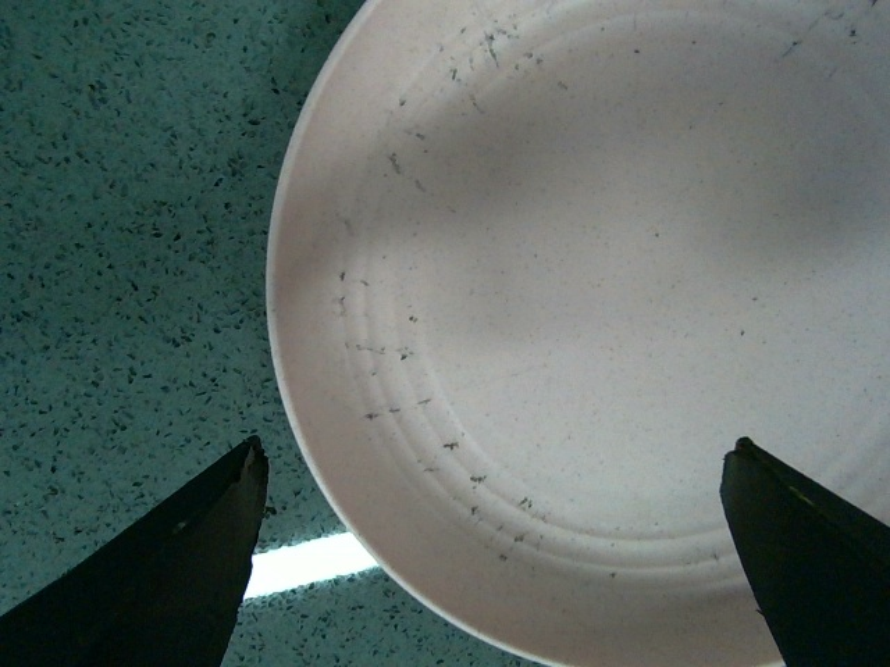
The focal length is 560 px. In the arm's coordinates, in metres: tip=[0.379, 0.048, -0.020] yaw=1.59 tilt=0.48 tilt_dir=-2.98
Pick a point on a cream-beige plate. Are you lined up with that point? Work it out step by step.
Cream-beige plate: at (579, 243)
Where the gripper would land: (485, 400)
Offset right in the picture: about 0.026 m
Offset up in the picture: about 0.049 m
Picture right, in the arm's axes = (cos(yaw), sin(yaw)) = (cos(1.59), sin(1.59)) = (-0.019, 1.000)
Picture up, in the arm's axes = (-sin(yaw), cos(yaw)) = (-1.000, -0.019)
Move = offset right * picture right + offset up * picture up = 0.026 * (-0.019, 1.000) + 0.049 * (-1.000, -0.019) = (-0.049, 0.025) m
Goal = tip + move = (0.379, 0.048) + (-0.049, 0.025) = (0.330, 0.073) m
Length of the move = sqrt((-0.049)^2 + 0.025^2) = 0.055 m
Lined up (within 0.02 m)? 0.055 >= 0.02, so no
